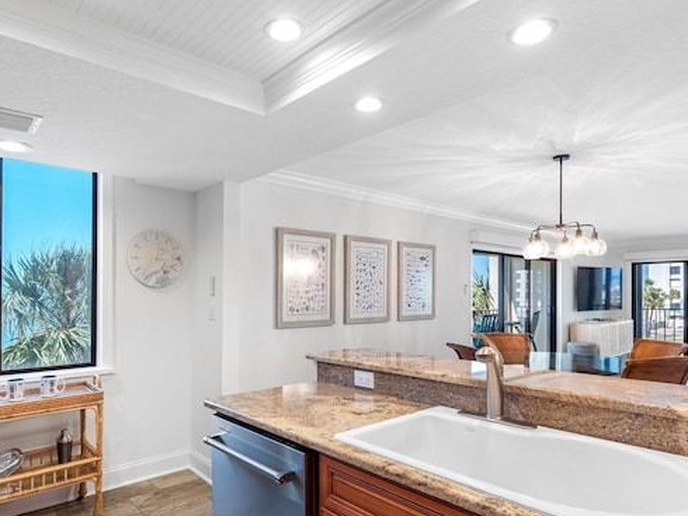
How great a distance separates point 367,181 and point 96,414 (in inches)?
106

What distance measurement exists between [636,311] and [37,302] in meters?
9.30

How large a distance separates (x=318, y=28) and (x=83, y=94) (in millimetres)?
984

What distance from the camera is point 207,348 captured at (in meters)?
3.38

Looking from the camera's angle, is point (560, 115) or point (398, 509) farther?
point (560, 115)

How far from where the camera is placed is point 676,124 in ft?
9.47

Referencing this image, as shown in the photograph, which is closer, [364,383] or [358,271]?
[364,383]

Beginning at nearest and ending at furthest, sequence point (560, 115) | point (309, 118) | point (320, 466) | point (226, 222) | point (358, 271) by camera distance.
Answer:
point (320, 466) → point (309, 118) → point (560, 115) → point (226, 222) → point (358, 271)

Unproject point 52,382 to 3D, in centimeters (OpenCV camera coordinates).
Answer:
(-176, 75, 266)

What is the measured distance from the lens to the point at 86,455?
2.83 meters

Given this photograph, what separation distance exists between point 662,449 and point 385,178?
2.90 metres

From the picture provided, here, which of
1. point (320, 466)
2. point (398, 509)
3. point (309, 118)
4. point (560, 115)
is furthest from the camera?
point (560, 115)

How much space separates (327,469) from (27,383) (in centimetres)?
219

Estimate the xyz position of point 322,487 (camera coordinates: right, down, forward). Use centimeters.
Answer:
(-7, 75, 149)

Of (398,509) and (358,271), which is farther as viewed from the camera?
(358,271)

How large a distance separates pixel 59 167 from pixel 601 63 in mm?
3179

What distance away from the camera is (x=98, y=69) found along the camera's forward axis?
65.6 inches

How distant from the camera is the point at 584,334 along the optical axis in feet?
24.6

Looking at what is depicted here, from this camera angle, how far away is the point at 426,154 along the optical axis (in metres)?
3.38

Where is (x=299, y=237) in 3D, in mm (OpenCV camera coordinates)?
(-363, -156, 3753)

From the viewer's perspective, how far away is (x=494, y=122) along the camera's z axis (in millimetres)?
2809

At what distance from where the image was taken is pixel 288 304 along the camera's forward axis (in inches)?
143

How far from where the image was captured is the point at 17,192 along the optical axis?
2934mm
